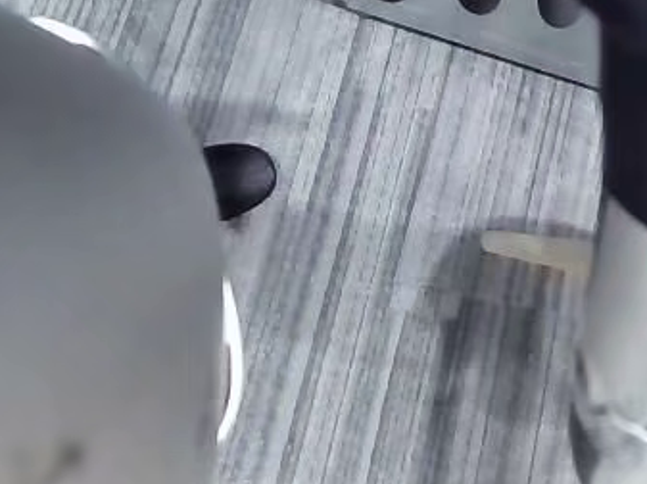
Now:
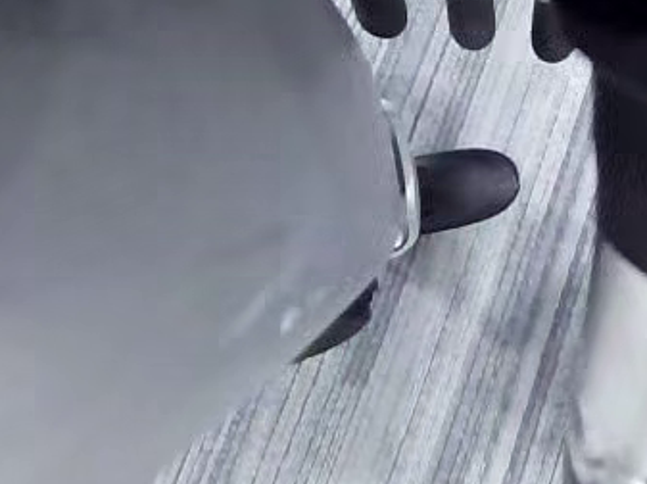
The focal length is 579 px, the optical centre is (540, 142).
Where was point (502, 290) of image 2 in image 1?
[267, 280]
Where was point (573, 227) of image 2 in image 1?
[337, 214]
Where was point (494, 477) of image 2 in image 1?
[272, 454]
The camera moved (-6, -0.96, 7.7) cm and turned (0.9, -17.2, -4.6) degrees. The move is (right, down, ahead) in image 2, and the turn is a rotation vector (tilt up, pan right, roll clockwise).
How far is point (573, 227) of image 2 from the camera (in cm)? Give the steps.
Same point in image 1: (337, 214)
Lens distortion: small
With the camera's turn undone = (337, 214) rotated by (-0.9, 17.2, 4.6) degrees = (513, 210)
Shift in x = 513 - 573 = -60 px
Pixels from centre = 513 - 540 = -27 px
Depth = (focal length × move right - pixels from centre × move ahead) / shift = (579 × (-6) - (-27) × 7.7) / (-60) = (-3474 - (-207.9)) / (-60) = -3266.1 / (-60) = 54.4 cm
